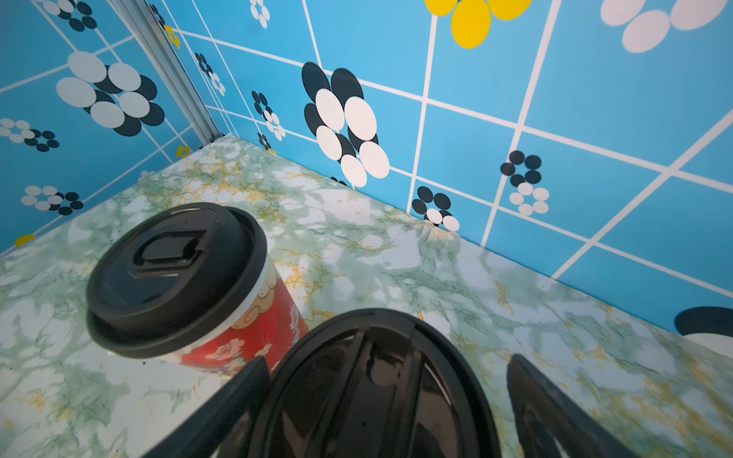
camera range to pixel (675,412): 21.8 centimeters
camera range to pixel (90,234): 42.0 centimeters
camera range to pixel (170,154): 59.2 centimeters
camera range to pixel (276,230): 39.2 centimeters
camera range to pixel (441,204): 34.6 centimeters
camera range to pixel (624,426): 21.5 centimeters
